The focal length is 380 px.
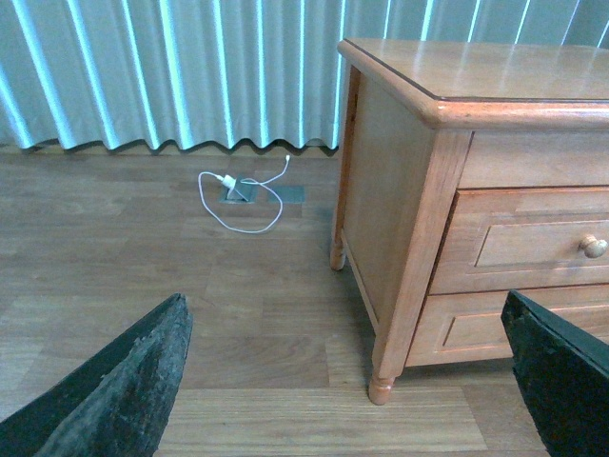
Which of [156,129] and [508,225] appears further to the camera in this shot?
[156,129]

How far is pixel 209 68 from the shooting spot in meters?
1.385

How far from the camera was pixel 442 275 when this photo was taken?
1.537 ft

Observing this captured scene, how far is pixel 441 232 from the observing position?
0.427m

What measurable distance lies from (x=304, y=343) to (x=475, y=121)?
557 millimetres

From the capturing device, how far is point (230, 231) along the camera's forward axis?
1.098m

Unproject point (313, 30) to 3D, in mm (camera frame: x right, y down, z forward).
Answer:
(32, -721, 1344)

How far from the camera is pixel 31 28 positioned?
4.111 feet

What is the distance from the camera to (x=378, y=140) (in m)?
0.544

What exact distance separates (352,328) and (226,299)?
11.42 inches

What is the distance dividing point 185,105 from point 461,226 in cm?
130.5

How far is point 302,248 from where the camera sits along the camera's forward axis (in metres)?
1.039

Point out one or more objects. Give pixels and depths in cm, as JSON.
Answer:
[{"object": "white plug", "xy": [230, 180], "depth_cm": 129.5}]

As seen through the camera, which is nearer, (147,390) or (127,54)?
(147,390)

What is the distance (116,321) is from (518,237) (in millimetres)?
764

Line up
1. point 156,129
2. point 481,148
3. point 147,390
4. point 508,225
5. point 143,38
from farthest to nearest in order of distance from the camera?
point 156,129 > point 143,38 > point 508,225 > point 481,148 > point 147,390

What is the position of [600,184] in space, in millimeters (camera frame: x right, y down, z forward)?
(330, -55, 419)

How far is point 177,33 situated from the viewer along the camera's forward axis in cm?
130.8
